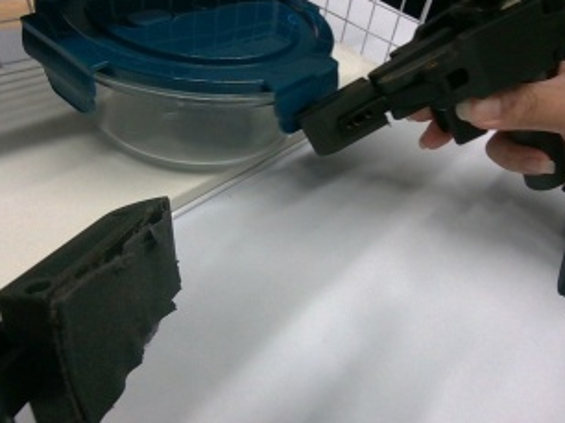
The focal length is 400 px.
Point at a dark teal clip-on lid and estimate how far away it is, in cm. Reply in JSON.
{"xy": [220, 37], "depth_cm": 22.9}
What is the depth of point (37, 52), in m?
0.193
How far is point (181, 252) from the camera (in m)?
0.205
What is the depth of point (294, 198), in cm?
25.0
